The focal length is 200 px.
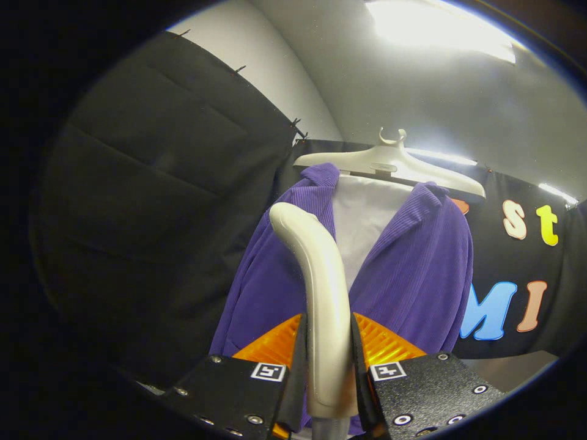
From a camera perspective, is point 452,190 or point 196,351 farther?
point 196,351

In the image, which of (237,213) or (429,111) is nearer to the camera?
(237,213)

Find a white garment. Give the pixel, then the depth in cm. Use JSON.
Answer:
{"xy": [365, 220], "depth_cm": 27.7}

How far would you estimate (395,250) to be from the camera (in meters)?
0.227

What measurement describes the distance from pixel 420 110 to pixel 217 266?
2.923 meters

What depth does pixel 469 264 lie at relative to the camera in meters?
0.192

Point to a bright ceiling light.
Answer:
(439, 30)

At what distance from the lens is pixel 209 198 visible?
773 millimetres

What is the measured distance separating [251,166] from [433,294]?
37.14 inches

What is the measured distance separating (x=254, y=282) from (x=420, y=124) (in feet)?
10.139

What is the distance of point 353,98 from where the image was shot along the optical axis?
2.249 metres

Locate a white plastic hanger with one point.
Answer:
(395, 165)

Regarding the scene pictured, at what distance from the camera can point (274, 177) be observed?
1104 mm

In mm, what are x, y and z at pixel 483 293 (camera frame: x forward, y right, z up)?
(455, 720, -329)

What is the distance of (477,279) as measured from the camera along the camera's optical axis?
50.0cm

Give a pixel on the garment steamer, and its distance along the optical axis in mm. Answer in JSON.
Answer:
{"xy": [322, 287], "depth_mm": 121}

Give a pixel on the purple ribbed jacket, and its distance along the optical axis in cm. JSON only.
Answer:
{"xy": [420, 269], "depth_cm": 20.2}

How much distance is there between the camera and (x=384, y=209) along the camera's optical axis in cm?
27.0

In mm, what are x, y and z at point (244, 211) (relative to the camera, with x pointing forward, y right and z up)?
(916, -231, 48)

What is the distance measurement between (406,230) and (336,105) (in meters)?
3.110

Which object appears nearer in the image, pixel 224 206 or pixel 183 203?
pixel 183 203

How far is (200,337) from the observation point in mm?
699

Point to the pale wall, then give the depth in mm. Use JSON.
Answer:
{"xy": [450, 104], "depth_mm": 1439}
